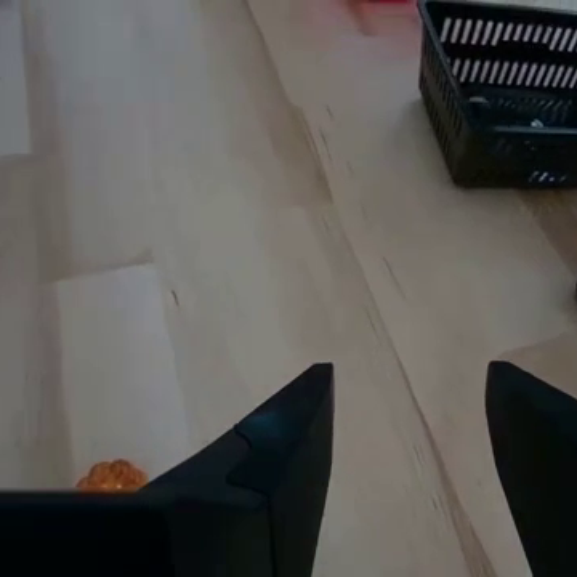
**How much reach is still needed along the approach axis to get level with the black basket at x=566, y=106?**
27.5 centimetres

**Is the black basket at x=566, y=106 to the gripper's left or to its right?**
right

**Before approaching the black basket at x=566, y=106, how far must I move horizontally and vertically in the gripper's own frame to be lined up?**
right: 12.8 centimetres and up: 4.9 centimetres

